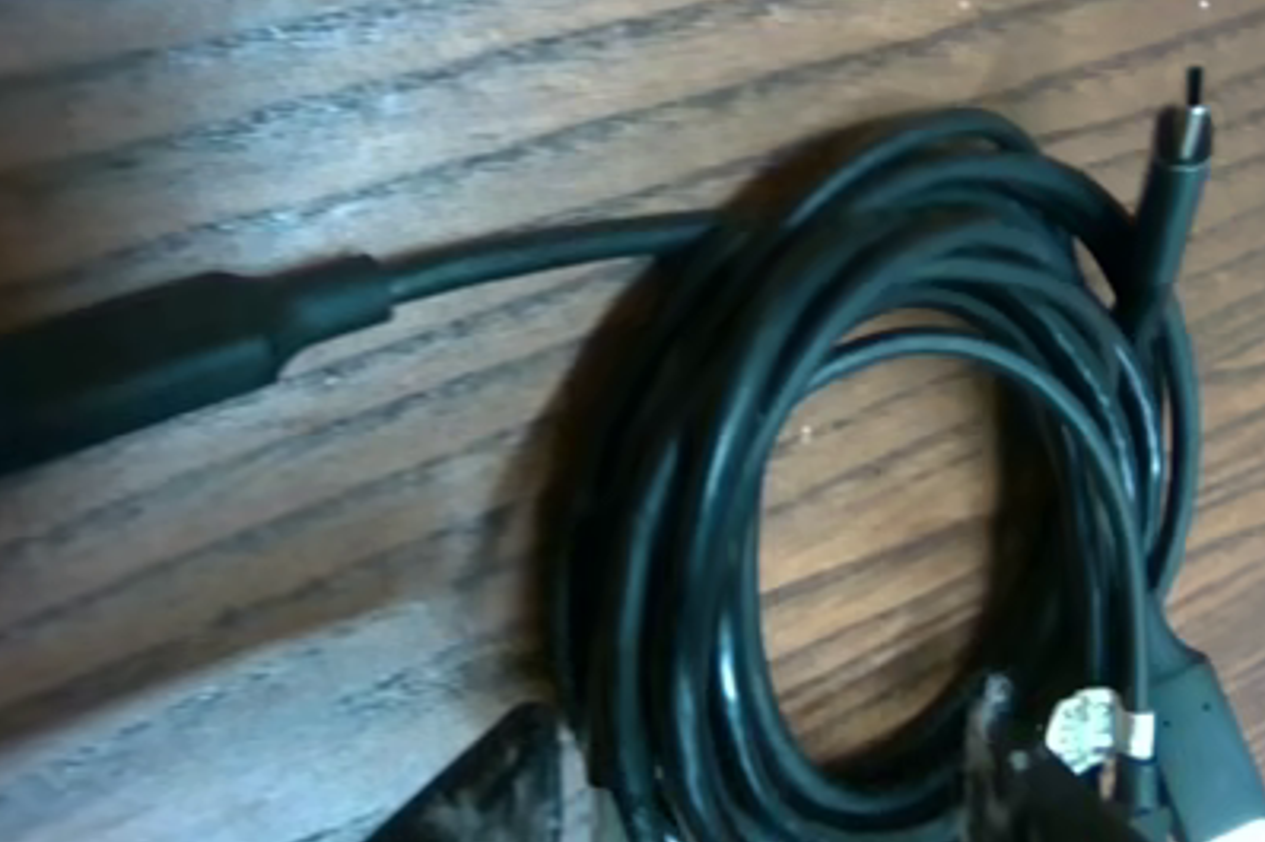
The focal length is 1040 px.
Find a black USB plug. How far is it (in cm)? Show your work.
Location: (125, 363)
Endpoints: (89, 309), (127, 430)
Size in pixels = √((127 - 89)² + (430 - 309)²) = 127 px
Actual size ≈ 1.0 cm
Depth = focal length × actual size / size in pixels = 1040 × 1.0 / 127 = 8.2 cm
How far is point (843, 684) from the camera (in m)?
0.150
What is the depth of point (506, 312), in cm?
11.0
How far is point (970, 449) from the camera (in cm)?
15.6
